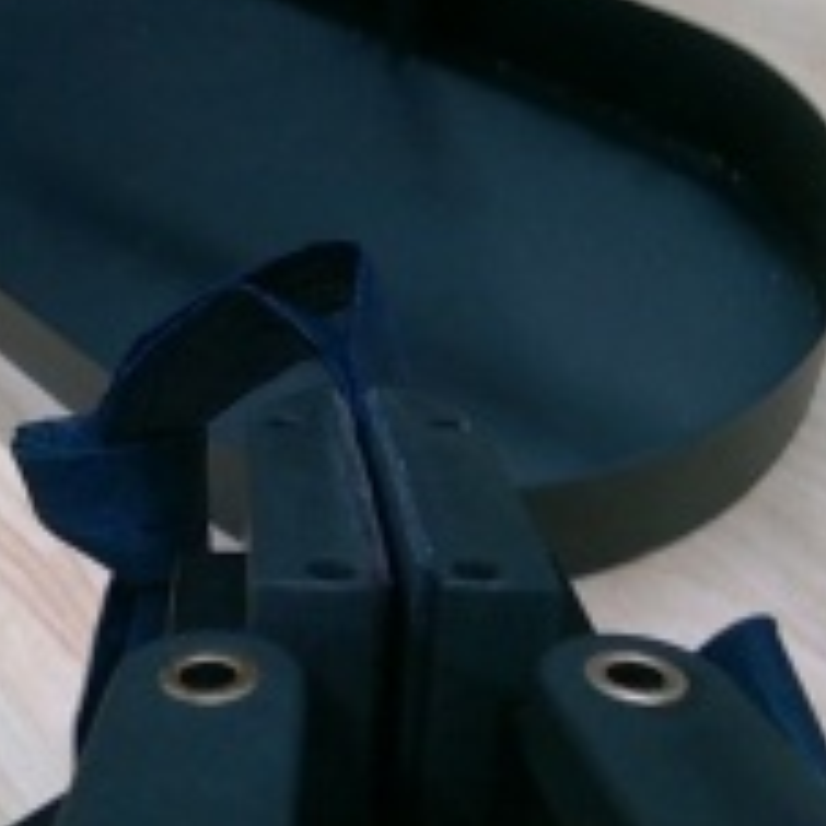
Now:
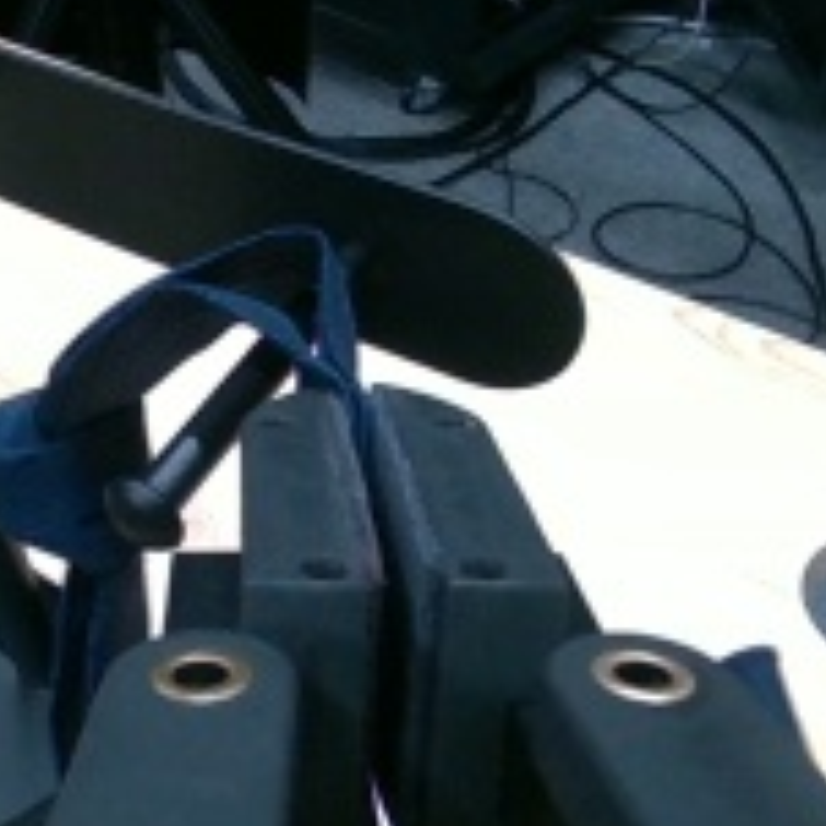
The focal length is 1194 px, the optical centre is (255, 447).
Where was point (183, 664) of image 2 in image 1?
on the gripper
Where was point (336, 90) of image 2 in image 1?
out of view
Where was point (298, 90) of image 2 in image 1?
out of view
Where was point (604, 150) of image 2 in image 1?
out of view
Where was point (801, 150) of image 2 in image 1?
out of view
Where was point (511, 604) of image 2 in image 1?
on the gripper
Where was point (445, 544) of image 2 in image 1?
on the gripper
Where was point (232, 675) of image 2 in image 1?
on the gripper
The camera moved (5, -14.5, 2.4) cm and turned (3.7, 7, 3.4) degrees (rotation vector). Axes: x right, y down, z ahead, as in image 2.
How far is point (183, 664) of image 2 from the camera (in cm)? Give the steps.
Match in image 1: it moves with the camera, so can't triangulate
Depth ≈ 7.3 cm
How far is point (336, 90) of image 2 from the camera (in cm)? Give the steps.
Match in image 1: out of view, so can't triangulate
Depth ≈ 172.8 cm
